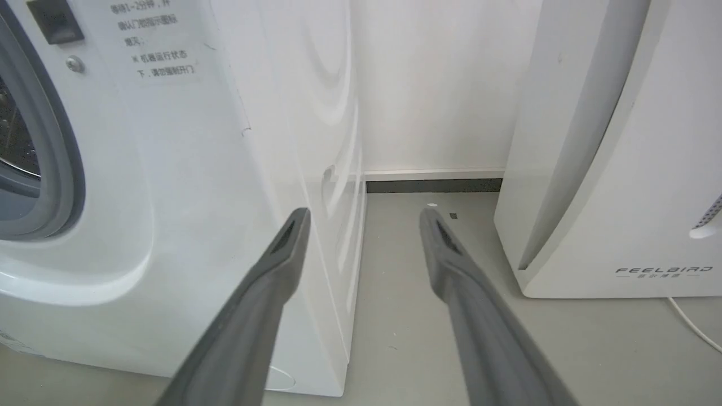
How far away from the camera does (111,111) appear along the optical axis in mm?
166

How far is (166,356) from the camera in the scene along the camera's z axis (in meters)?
0.364

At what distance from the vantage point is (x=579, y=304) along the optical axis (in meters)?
0.485

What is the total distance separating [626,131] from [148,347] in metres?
0.613

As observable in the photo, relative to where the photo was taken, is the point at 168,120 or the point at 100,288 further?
the point at 100,288

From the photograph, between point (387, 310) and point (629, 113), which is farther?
point (387, 310)

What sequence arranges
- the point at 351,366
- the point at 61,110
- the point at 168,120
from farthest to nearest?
1. the point at 351,366
2. the point at 61,110
3. the point at 168,120

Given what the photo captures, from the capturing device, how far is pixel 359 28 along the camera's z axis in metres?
0.553

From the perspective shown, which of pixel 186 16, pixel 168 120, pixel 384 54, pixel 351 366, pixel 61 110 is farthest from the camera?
pixel 384 54

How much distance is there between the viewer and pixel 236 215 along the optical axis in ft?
0.594

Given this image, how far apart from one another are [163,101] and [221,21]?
0.166 ft

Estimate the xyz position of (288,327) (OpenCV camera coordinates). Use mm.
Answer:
(-68, 122, 270)

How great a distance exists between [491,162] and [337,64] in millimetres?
485

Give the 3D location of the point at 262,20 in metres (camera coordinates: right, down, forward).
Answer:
(-0.055, -0.104, 0.156)

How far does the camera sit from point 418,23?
0.541 m

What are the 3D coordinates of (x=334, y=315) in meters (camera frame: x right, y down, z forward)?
(-0.028, 0.135, 0.330)

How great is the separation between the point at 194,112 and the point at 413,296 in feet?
1.604

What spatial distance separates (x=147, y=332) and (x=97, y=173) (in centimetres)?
21.7

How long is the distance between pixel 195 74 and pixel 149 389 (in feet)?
1.800

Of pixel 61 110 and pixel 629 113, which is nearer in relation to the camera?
pixel 61 110

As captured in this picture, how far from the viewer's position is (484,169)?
2.317 ft

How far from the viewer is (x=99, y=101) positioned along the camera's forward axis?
163mm

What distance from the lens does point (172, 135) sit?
0.149 meters
